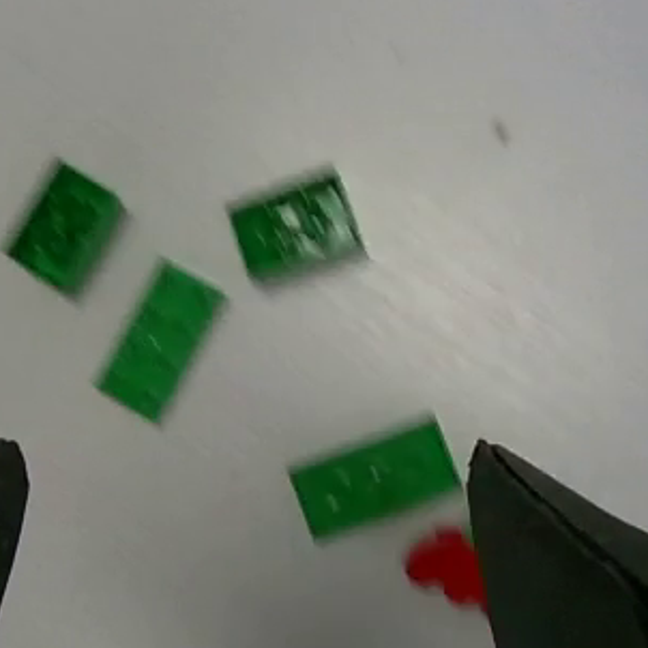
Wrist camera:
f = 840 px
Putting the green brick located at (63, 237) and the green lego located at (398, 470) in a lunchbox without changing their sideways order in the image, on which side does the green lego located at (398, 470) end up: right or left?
right
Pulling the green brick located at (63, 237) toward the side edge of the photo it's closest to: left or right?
left
